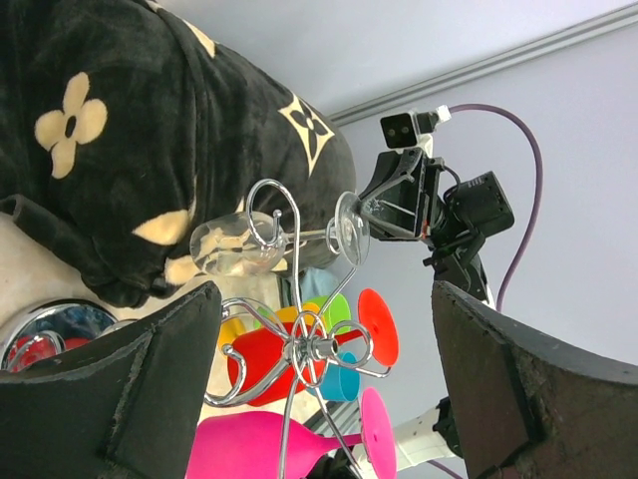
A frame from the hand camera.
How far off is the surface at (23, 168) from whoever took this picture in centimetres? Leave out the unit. 42.3
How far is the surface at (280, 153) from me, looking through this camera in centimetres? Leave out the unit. 54.6
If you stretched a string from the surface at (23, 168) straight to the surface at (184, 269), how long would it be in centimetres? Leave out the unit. 20.4
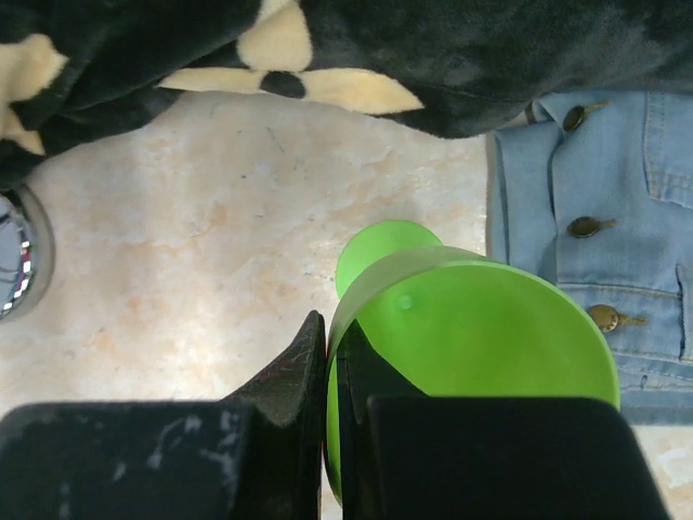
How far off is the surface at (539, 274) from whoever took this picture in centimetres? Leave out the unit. 29.7
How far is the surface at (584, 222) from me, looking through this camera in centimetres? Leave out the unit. 27.9
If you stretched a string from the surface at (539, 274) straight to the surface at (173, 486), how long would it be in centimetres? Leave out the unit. 30.6
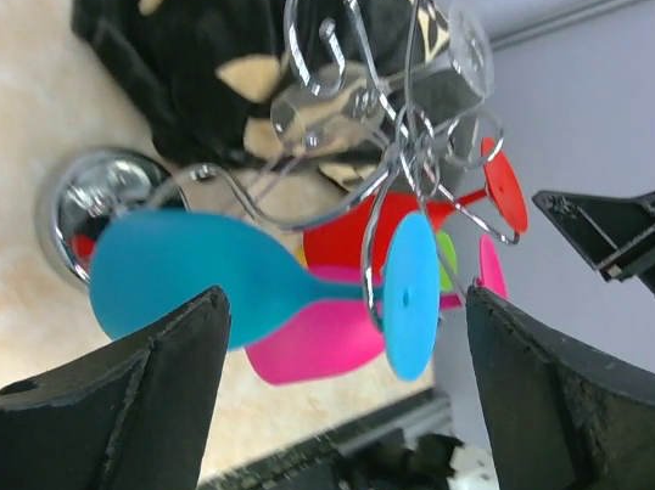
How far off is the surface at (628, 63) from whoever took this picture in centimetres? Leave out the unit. 83.1
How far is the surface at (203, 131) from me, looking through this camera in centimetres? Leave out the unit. 47.1
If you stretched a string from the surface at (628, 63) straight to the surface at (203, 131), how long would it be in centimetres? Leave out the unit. 79.1
